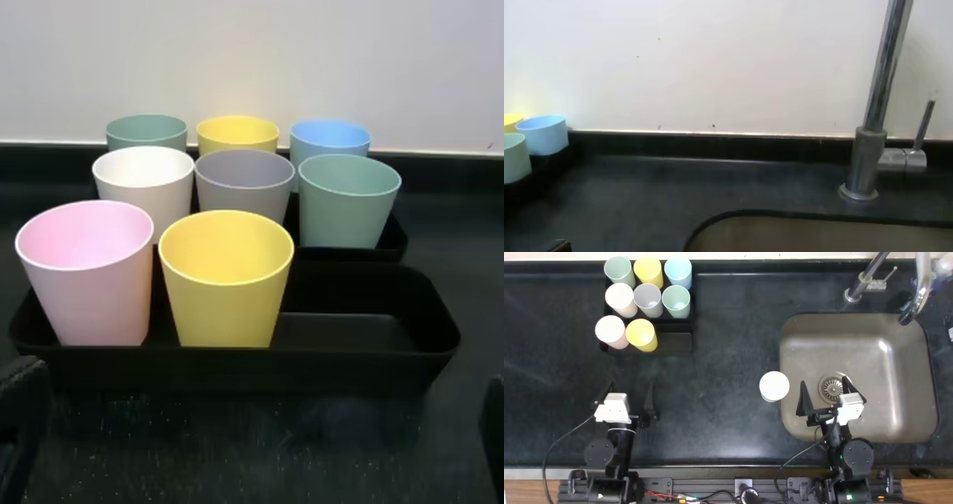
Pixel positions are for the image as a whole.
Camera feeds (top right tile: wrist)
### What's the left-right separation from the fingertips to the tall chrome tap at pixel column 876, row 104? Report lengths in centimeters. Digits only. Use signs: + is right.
+20.0

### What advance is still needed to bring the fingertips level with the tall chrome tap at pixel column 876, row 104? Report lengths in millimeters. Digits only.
279

